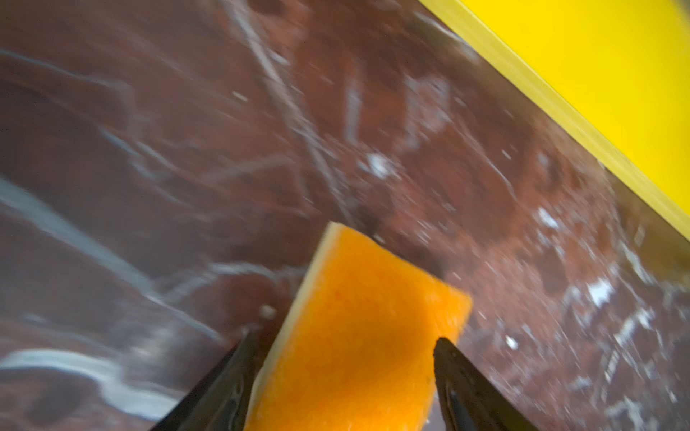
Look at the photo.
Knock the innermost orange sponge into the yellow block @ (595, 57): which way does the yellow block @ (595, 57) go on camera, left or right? Right
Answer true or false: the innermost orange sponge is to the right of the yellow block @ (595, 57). False
